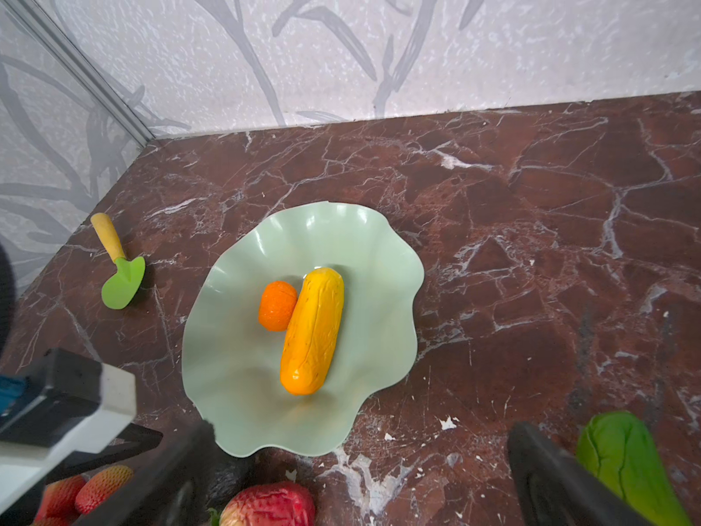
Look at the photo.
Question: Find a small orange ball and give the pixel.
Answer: (277, 304)

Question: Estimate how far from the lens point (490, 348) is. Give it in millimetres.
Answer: 260

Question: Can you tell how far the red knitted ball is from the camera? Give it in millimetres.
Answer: Can't see any red knitted ball.

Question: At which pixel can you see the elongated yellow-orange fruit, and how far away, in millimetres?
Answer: (313, 330), 270 mm

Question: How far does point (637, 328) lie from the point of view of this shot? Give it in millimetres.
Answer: 235

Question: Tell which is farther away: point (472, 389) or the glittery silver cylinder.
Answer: Not in the image.

